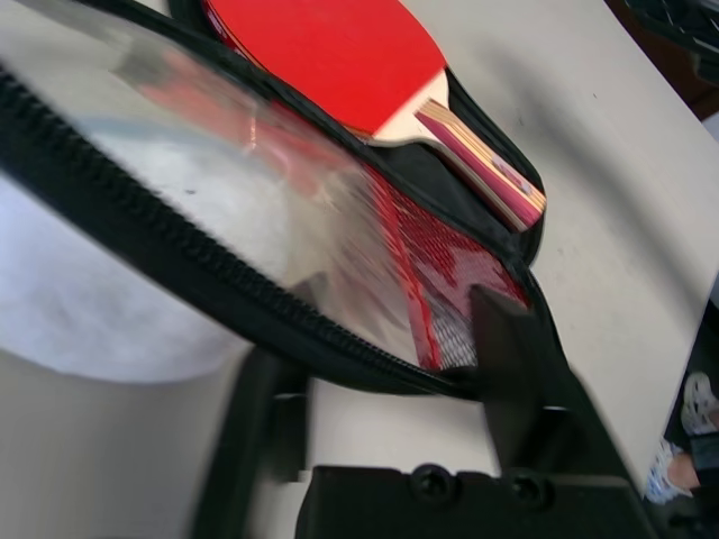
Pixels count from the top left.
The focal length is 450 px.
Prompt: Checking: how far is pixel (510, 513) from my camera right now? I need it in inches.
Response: The depth is 2.3 in.

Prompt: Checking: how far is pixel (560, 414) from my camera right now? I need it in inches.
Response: The depth is 3.5 in.

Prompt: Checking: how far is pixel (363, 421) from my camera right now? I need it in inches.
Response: The depth is 6.9 in.

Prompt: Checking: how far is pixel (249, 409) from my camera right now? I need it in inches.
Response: The depth is 3.2 in.

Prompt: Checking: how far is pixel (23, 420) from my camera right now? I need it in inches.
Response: The depth is 5.4 in.

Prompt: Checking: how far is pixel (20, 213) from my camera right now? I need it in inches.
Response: The depth is 5.2 in.

